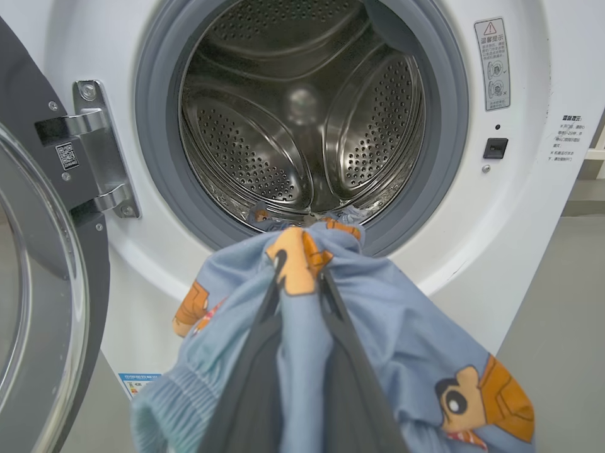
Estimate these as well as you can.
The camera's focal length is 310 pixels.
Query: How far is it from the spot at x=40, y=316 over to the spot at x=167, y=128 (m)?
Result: Between the spot at x=40, y=316 and the spot at x=167, y=128, the distance is 0.189 m.
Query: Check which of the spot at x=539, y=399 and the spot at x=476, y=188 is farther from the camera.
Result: Of the two, the spot at x=539, y=399 and the spot at x=476, y=188, the farther is the spot at x=539, y=399.
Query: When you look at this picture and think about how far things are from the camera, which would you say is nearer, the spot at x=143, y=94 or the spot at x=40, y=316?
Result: When the spot at x=143, y=94 and the spot at x=40, y=316 are compared by distance to the camera, the closer is the spot at x=40, y=316.
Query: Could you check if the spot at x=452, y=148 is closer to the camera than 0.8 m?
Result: yes
